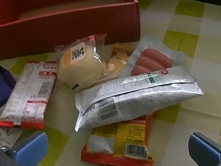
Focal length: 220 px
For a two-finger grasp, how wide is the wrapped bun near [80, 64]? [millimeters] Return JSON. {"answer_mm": 60}
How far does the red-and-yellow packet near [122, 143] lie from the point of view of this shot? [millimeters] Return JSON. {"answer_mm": 216}
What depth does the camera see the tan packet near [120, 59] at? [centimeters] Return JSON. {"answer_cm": 30.5}
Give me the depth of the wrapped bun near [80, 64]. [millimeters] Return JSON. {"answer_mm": 263}
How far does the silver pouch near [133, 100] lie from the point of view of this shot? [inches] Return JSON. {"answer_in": 8.6}
